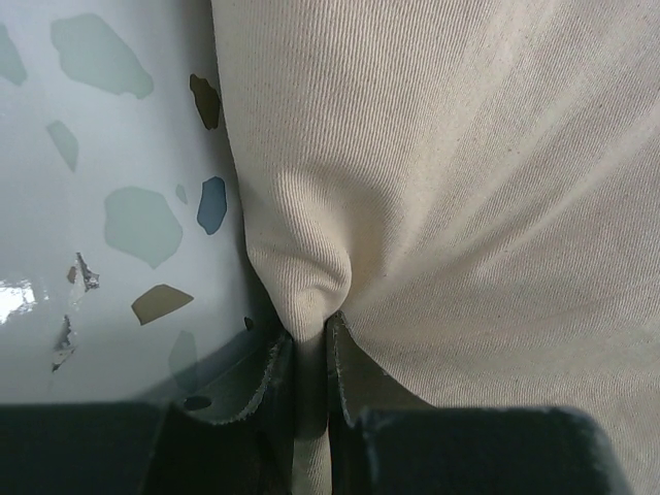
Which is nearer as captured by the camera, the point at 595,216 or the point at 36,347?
the point at 36,347

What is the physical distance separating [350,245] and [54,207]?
7.9 cm

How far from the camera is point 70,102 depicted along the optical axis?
6.8 centimetres

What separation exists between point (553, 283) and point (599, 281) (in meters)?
0.02

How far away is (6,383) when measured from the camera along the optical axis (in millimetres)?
61

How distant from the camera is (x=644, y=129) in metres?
0.14

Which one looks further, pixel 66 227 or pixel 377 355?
pixel 377 355

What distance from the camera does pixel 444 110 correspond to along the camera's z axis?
0.12 metres

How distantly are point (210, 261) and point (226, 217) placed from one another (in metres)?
0.01

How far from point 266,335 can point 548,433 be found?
0.371 feet

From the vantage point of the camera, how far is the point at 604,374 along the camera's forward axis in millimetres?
166

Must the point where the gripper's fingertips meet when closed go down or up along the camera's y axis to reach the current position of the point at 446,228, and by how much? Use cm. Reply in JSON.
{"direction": "up", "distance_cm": 3.2}

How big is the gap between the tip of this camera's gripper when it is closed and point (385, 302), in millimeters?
27

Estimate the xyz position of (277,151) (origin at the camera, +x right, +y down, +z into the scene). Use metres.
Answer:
(-0.015, -0.025, 0.102)

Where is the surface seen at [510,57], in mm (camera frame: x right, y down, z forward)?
(51, -57, 118)

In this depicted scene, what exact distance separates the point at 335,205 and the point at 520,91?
71mm

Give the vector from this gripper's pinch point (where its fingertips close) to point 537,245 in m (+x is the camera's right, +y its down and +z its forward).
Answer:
(0.085, -0.026, 0.005)

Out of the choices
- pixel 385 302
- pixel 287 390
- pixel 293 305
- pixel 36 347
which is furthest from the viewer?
pixel 385 302

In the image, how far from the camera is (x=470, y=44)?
107mm

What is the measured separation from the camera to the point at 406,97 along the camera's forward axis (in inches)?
4.12

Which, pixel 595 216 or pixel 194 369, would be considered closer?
pixel 194 369

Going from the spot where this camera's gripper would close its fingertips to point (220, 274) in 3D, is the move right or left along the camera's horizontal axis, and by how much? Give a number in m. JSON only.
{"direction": "left", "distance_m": 0.024}

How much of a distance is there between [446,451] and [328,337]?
8.6cm

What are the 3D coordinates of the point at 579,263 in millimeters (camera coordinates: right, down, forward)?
(95, 5, 155)

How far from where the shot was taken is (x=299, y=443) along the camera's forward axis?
12.6 cm

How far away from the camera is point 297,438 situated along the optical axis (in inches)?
4.85

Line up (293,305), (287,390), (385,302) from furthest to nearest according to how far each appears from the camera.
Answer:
1. (385,302)
2. (293,305)
3. (287,390)
